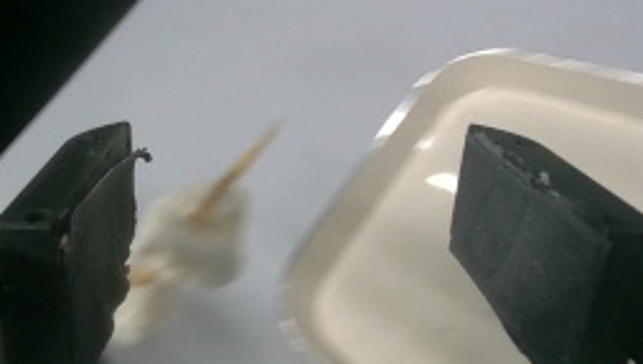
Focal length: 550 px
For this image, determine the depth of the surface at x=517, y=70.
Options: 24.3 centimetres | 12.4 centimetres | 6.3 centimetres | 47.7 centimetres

24.3 centimetres

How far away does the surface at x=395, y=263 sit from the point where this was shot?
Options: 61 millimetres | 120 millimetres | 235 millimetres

235 millimetres

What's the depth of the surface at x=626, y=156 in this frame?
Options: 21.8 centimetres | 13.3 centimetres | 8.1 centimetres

21.8 centimetres

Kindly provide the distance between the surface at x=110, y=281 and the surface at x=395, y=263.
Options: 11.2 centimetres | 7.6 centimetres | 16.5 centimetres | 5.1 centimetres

16.5 centimetres

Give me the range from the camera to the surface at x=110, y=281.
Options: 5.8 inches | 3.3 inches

3.3 inches

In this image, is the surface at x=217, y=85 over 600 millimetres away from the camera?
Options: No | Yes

No

